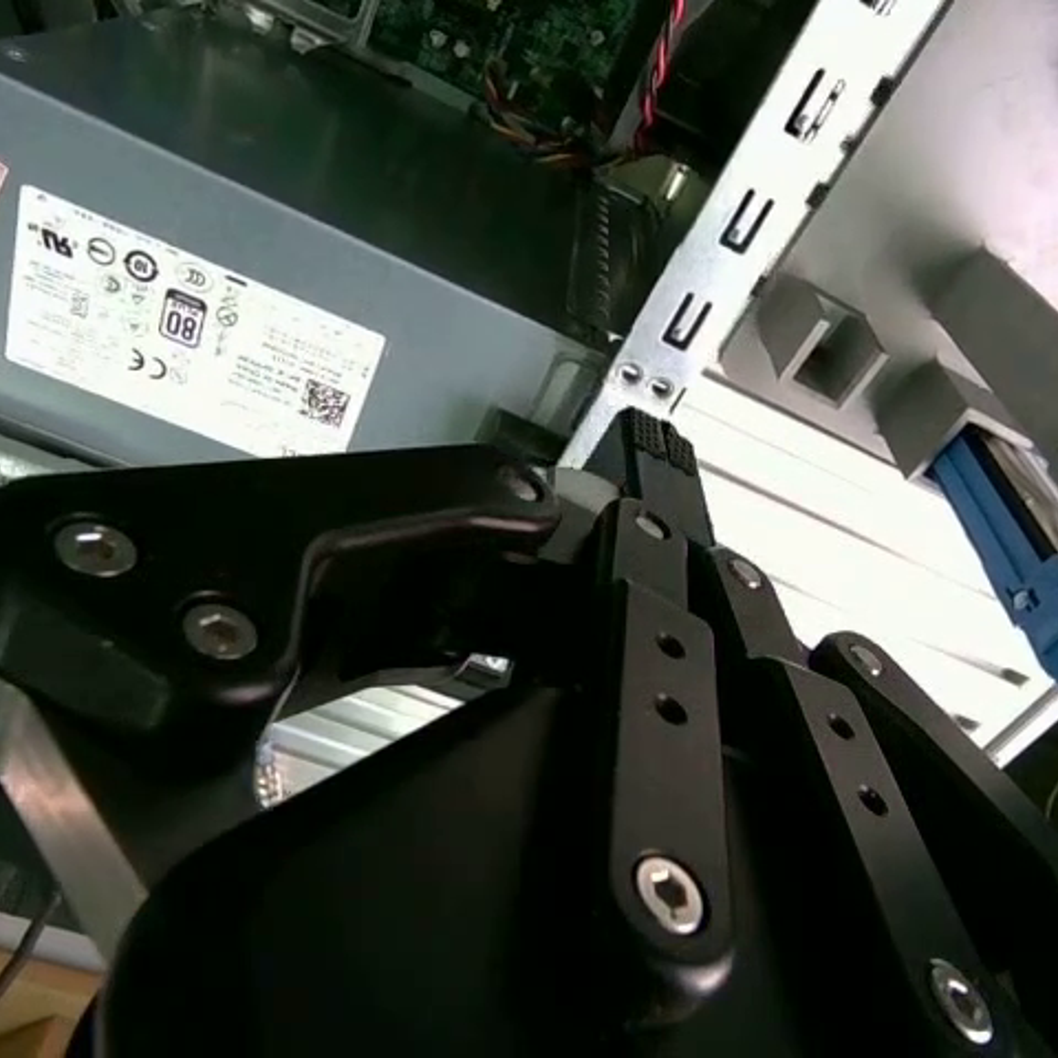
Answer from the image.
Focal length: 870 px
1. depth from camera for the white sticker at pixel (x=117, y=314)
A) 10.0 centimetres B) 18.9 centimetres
B
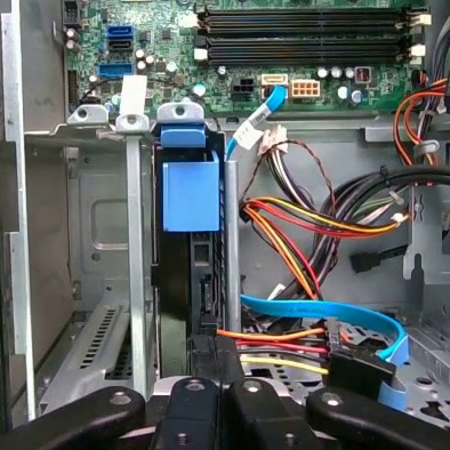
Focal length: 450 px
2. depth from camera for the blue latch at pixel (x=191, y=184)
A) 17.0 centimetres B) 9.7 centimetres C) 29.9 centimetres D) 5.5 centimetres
A
